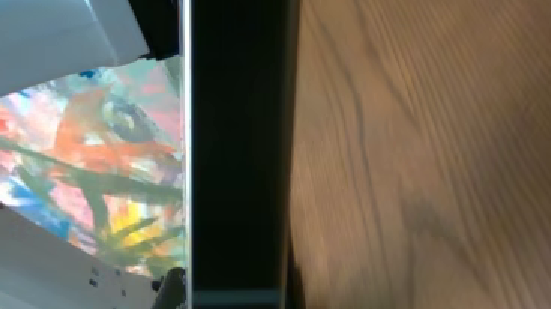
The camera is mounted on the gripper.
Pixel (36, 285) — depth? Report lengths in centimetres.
~31.7 cm.
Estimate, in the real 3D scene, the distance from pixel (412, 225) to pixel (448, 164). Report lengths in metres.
~0.055 m.
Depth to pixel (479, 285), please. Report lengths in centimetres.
~34.0 cm.
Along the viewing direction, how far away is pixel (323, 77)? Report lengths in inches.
~23.8 in.
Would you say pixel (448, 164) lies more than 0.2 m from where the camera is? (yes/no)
Yes.
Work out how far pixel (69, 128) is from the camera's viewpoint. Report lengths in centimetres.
~101.3 cm.
